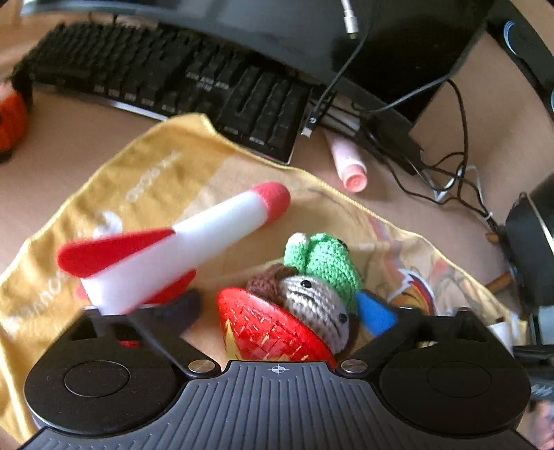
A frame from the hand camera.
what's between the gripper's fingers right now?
a colourful item with a green knitted-looking top and a red base
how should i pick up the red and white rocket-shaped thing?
gently, around its white body
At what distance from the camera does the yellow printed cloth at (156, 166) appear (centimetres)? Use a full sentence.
The yellow printed cloth at (156, 166) appears at a camera distance of 19.9 centimetres.
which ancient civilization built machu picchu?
the inca
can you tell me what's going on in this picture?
a black two-fingered gripper is reaching over a desk with a yellowish patterned cloth, a red and white rocket-shaped object, a colourful item with a green top, a pink tube, a keyboard and some cables.
